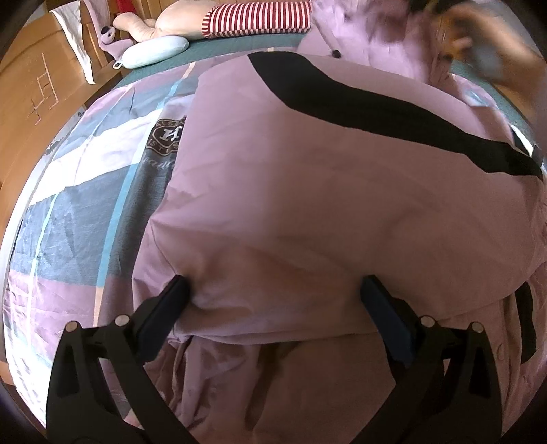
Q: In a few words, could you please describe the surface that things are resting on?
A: A bed with a striped sheet
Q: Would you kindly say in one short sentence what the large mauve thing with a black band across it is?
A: It is a garment that looks like a jacket or coat.
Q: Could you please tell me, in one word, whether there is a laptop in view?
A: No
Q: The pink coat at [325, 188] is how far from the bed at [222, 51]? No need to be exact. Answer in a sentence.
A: I'd say 65 cm.
